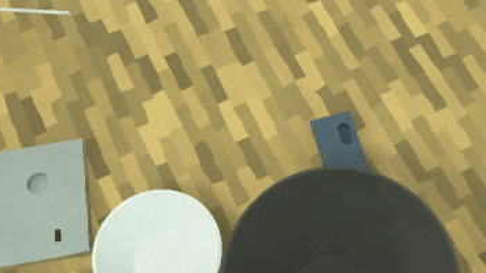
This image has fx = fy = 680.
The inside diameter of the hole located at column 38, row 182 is 24 mm.
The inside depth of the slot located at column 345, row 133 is 9 mm.
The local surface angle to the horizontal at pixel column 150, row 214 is 53 deg.
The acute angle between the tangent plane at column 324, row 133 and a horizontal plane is 1 deg.
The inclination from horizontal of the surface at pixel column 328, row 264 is 0 deg.
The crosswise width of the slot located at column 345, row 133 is 15 mm.
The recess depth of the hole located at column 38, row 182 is 8 mm.
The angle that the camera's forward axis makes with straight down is 23 deg.
